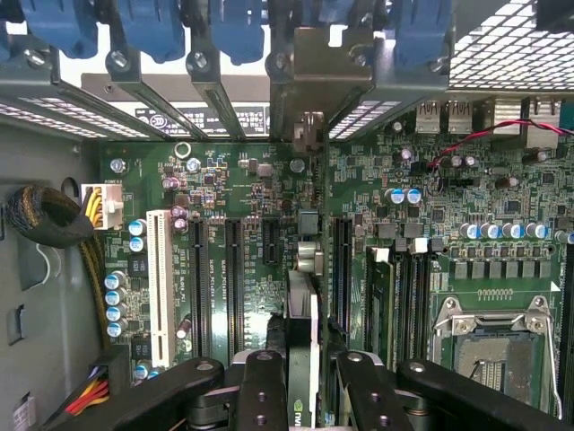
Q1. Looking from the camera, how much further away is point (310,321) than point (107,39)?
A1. around 0.045 meters

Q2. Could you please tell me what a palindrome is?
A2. A palindrome is a word or phrase that reads the same forwards and backwards.

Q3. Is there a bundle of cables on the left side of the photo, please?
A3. Yes, there is.

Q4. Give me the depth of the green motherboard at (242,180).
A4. around 0.200 meters

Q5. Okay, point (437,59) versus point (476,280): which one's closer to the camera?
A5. point (437,59)

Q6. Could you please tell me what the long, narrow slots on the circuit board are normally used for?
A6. They are normally used for plugging in expansion cards or memory modules.

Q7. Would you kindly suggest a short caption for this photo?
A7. Robot gripper working inside an open computer

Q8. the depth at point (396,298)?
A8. around 0.209 meters

